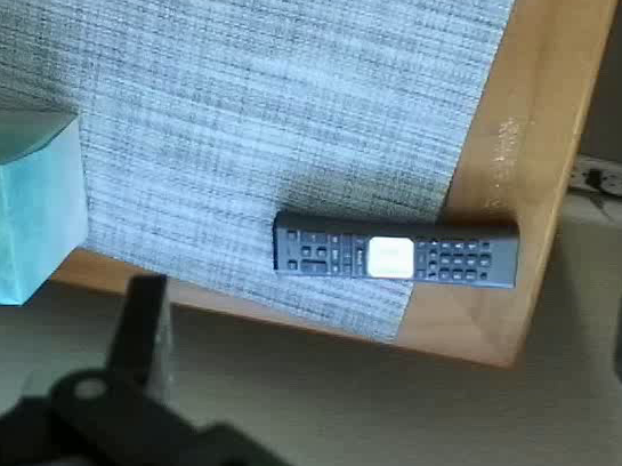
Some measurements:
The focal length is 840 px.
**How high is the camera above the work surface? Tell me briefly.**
The camera is 24.4in above the work surface.

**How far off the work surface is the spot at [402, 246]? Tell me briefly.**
Relative to the work surface, the height of the spot at [402, 246] is 1.1in.

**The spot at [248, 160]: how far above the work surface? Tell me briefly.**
The spot at [248, 160] is 0.0in above the work surface.

